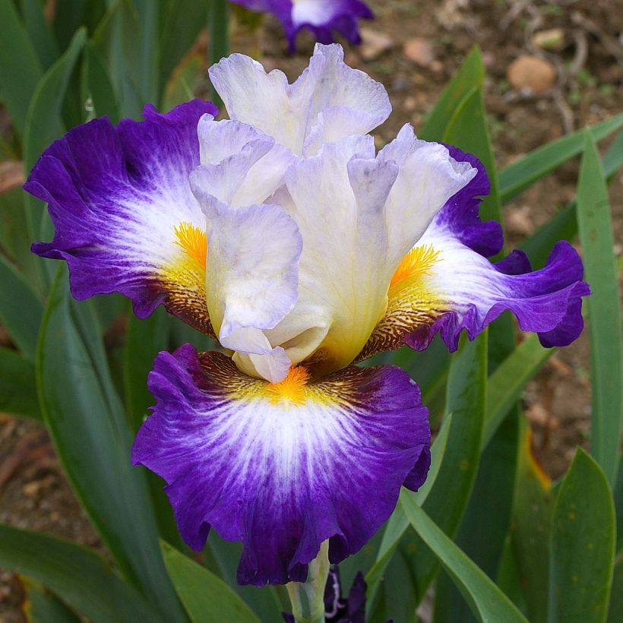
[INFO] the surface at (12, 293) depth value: 49 centimetres
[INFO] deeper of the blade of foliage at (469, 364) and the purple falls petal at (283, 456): the blade of foliage
